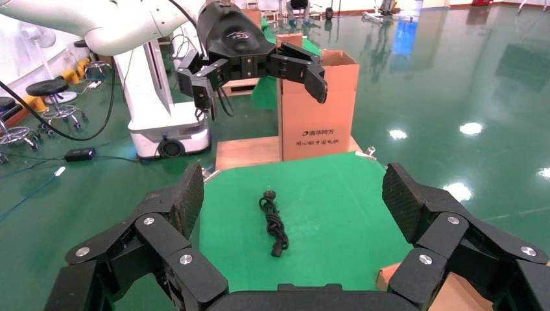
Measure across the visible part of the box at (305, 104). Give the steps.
Real span ≈ 38.4 cm
Edges: (278, 106), (354, 103)
Apparent span = √((354 − 278)² + (106 − 103)²) = 76 px
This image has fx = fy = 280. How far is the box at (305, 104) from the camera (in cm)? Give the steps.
Distance from the camera = focal length × real span / apparent span = 280 × 38.4 / 76 = 141.5 cm
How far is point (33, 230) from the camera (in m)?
1.674
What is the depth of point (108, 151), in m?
2.336
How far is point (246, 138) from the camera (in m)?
2.358
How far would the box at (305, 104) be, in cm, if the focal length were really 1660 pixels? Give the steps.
Distance from the camera = focal length × real span / apparent span = 1660 × 38.4 / 76 = 838.7 cm
